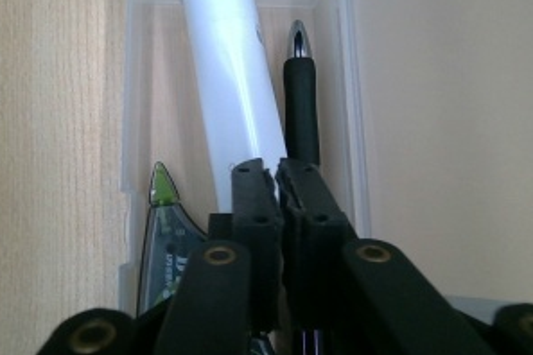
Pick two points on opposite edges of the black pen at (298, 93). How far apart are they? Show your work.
Physical size ≈ 1.0 cm
Endpoints: (286, 94), (315, 92)
Size in pixels = sqrt((315 - 286)^2 + (94 - 92)^2) = 29 px
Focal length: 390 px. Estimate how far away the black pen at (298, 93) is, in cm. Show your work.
Distance = focal length * physical size / size in pixels = 390 * 1.0 / 29 = 13.4 cm
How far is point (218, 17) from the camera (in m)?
0.12
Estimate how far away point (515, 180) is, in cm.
14.8
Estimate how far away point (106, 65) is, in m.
0.14
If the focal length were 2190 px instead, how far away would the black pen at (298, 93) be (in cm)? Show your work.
Distance = focal length * physical size / size in pixels = 2190 * 1.0 / 29 = 75.5 cm
